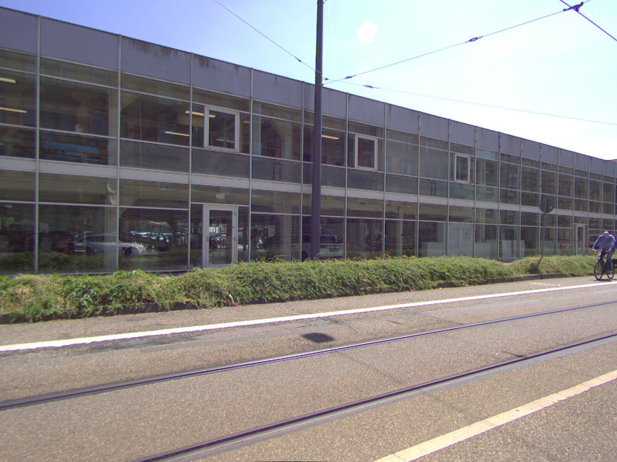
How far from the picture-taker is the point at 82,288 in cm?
686

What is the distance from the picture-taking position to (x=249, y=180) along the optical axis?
1362 cm

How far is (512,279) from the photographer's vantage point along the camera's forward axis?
1341cm

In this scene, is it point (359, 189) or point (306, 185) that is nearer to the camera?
point (306, 185)

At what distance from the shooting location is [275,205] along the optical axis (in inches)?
610

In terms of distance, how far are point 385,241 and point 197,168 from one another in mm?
10604

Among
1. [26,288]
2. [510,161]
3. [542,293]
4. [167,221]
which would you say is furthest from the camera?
[167,221]

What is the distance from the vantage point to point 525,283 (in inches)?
476

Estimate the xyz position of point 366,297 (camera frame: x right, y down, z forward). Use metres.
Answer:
(1.36, 1.51, 8.99)

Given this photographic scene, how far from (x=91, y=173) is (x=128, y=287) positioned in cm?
540

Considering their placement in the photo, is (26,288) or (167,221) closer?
(26,288)

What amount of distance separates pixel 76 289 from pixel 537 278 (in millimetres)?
14146

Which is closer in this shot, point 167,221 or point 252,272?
point 252,272

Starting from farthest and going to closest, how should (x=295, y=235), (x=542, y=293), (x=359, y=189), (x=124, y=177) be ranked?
(x=359, y=189) > (x=295, y=235) > (x=124, y=177) > (x=542, y=293)

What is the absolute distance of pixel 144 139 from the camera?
11.7 m

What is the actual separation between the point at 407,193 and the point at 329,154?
525 centimetres

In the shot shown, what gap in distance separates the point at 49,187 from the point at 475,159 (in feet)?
69.8

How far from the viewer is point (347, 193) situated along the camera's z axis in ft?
52.6

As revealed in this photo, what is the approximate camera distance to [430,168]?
1910 cm

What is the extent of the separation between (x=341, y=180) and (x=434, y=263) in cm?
558

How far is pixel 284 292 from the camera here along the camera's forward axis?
28.7ft

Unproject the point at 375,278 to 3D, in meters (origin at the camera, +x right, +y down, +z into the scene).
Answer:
(1.82, 1.25, 10.49)

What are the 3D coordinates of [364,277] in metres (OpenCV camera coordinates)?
(1.51, 1.20, 10.24)
